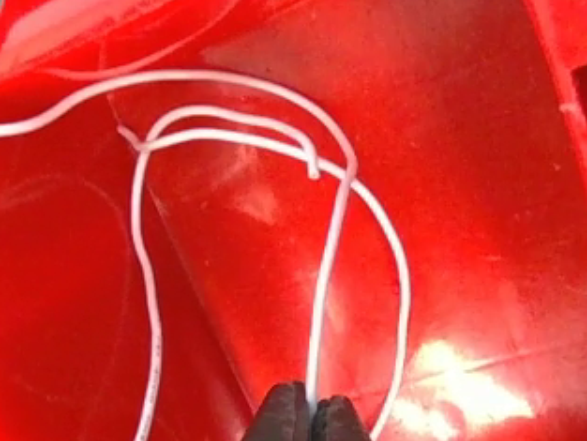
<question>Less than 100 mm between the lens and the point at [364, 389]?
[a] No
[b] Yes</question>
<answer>a</answer>
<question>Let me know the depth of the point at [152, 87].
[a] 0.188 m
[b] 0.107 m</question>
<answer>a</answer>
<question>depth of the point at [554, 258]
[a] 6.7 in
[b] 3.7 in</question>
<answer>a</answer>
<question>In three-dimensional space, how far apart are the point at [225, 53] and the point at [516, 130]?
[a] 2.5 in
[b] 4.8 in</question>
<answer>a</answer>
